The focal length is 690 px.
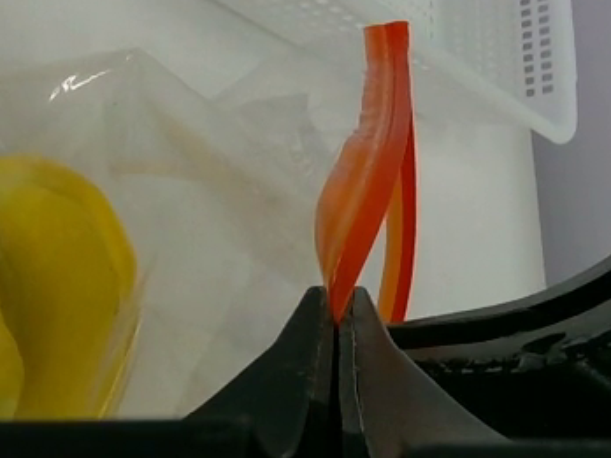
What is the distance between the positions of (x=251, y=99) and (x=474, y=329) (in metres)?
0.272

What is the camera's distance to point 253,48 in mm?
424

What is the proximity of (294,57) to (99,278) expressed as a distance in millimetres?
229

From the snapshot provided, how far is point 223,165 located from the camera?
388mm

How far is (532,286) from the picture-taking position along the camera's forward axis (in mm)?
639

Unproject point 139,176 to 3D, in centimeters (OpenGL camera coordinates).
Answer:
(-8.5, 2.7, -35.4)

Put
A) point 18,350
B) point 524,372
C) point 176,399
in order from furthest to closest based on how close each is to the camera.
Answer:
1. point 176,399
2. point 18,350
3. point 524,372

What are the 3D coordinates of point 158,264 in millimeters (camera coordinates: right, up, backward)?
(-74, -18, -352)

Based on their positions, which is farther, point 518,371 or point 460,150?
point 460,150

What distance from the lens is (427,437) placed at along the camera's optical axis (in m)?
0.075

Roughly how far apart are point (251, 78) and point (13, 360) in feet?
0.777

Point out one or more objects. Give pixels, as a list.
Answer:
- orange zipper strip (367,146)

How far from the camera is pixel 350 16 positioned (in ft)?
1.182

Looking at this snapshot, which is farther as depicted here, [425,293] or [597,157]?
[597,157]

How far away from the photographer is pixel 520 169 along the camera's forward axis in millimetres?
662

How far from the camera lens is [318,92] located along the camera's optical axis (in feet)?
1.514

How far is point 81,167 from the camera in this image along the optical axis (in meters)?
0.331

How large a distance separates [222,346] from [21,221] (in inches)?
5.49
